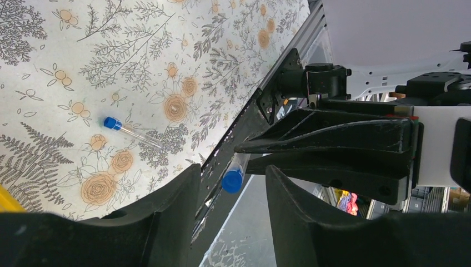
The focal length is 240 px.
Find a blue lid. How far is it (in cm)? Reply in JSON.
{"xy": [233, 178], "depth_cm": 15.4}
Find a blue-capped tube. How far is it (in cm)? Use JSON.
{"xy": [111, 123], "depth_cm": 28.0}
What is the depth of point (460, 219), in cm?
3.3
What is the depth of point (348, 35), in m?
0.715
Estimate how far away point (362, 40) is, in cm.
70.2
